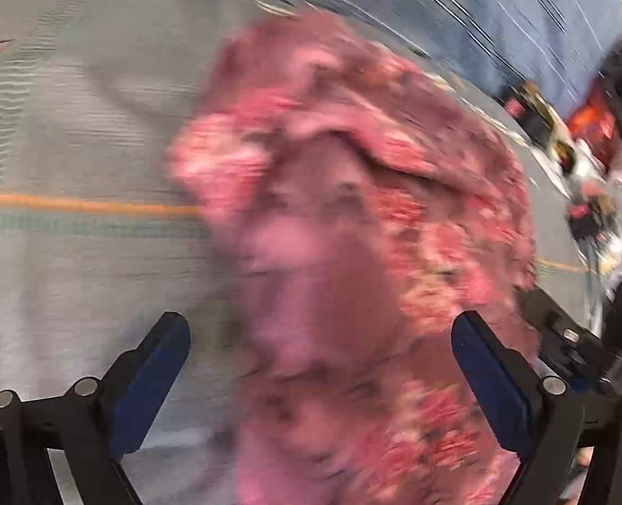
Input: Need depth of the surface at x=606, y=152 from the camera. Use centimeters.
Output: ~51.2 cm
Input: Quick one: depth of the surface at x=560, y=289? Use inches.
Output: ~14.0 in
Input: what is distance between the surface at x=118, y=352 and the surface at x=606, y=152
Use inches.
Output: ~34.1 in
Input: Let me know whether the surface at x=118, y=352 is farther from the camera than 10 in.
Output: nope
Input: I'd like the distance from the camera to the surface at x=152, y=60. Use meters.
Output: ~0.156 m
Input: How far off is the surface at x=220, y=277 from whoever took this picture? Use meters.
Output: ~0.142 m
